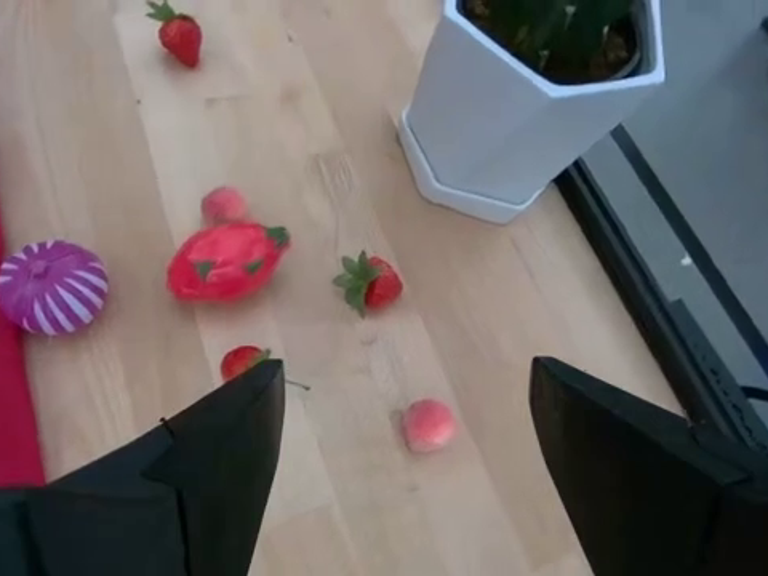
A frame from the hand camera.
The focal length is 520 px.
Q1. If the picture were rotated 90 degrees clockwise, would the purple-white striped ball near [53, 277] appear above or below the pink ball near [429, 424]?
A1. Above

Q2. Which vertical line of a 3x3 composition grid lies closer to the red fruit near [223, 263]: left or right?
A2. Left

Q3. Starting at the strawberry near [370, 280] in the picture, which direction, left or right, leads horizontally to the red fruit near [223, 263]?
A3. Left

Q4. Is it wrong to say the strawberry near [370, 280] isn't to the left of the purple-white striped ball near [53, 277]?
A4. No

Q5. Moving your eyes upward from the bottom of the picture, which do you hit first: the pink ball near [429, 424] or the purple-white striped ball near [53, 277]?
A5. The pink ball

